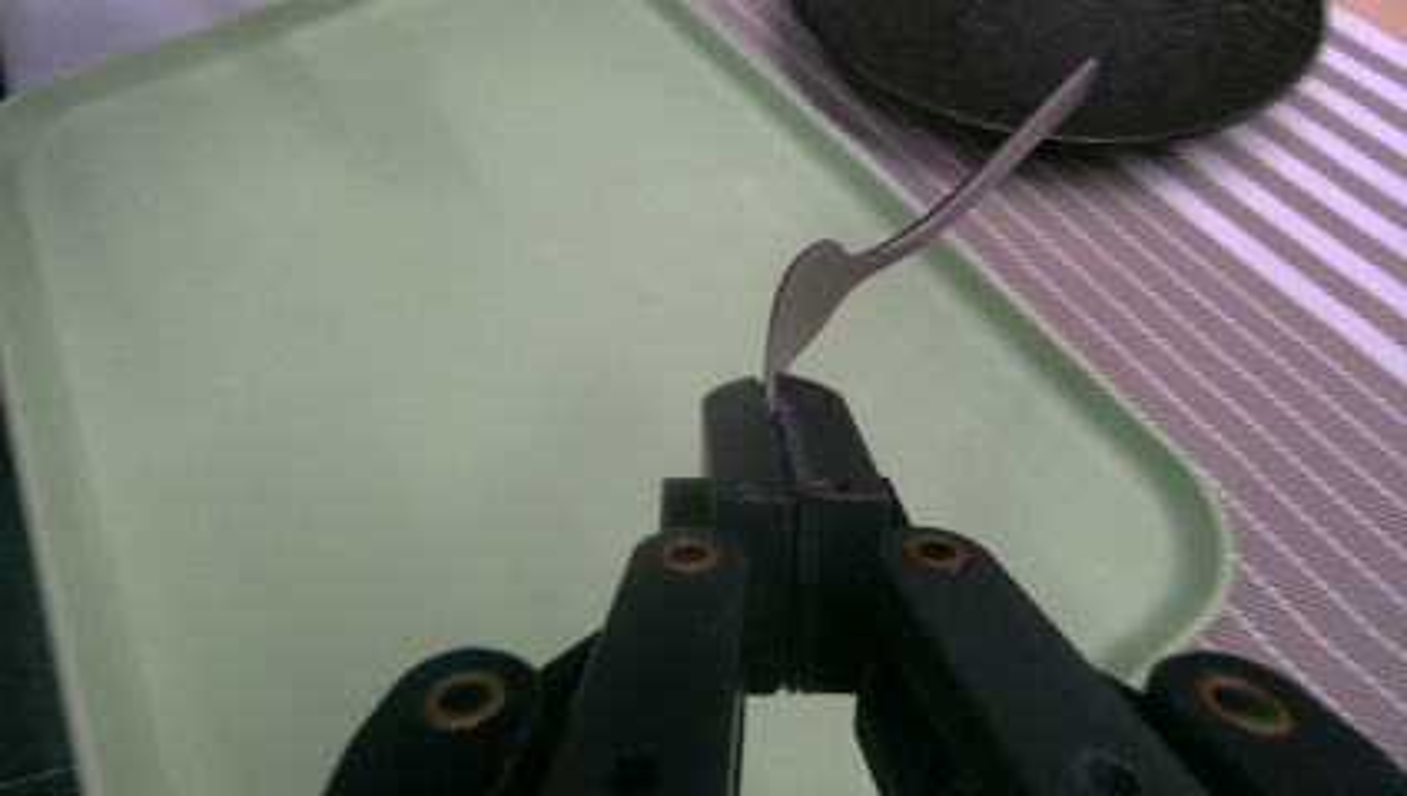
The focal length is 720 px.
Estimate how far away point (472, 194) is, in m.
0.26
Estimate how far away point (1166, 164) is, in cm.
26.4
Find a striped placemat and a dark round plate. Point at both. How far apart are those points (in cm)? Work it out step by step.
Striped placemat: pixel (1202, 257), depth ≈ 24.2 cm
Dark round plate: pixel (970, 58), depth ≈ 28.0 cm
Difference across the image ≈ 10.7 cm
Depth difference = 28.0 - 24.2 = 3.8 cm
Straight-line distance = sqrt(difference across the image^2 + depth difference^2) = sqrt(10.7^2 + 3.8^2) = 11.4 cm
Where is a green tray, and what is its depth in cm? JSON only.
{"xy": [406, 227], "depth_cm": 25.4}
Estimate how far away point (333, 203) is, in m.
0.26
